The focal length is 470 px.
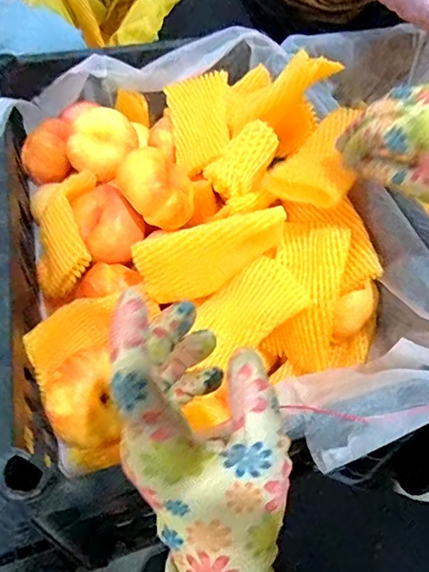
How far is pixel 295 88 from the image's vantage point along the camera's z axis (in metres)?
0.401

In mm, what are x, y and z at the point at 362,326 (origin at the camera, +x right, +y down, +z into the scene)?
(138, 38, 438)

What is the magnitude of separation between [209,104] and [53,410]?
341 millimetres

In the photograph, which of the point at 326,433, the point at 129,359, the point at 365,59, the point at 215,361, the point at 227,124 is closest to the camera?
the point at 129,359

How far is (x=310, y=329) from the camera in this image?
0.404 meters

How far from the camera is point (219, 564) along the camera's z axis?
213 millimetres

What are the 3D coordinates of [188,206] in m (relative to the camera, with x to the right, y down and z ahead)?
(-0.024, -0.073, 0.430)

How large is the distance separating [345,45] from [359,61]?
0.098ft

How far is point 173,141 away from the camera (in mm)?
507

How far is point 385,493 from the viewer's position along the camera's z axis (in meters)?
0.400

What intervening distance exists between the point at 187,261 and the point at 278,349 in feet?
0.407

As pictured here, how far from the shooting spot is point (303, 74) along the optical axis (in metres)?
0.392

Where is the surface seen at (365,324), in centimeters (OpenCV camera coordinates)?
(14.1, 3.6, 43.8)

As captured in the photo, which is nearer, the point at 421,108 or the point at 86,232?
the point at 421,108

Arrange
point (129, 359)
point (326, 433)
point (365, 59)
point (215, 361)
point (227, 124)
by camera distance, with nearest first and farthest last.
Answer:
1. point (129, 359)
2. point (326, 433)
3. point (215, 361)
4. point (227, 124)
5. point (365, 59)

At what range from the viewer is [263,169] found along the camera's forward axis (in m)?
0.420

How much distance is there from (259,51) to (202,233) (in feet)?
1.009

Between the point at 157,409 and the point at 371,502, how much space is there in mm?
280

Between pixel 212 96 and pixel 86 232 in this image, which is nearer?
pixel 86 232

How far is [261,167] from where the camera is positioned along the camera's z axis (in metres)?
0.418

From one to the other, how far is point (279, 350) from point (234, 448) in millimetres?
229

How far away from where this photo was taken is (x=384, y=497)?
1.309 feet

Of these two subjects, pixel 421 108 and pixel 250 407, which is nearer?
pixel 250 407
